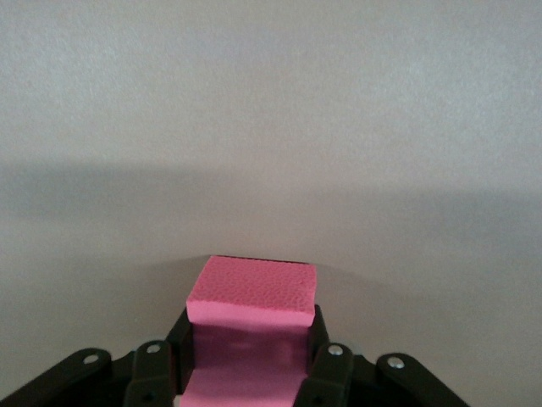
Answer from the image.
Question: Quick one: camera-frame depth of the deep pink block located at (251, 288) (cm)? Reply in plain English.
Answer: Around 15.3 centimeters.

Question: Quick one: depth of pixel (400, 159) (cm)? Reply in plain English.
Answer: Around 18.0 centimeters.

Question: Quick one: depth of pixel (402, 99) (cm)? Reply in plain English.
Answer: Around 17.3 centimeters.

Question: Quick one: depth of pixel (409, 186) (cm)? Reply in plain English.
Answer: Around 18.2 centimeters.

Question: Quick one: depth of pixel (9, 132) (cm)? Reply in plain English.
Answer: Around 18.1 centimeters.

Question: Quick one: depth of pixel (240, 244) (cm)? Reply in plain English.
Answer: Around 19.1 centimeters.

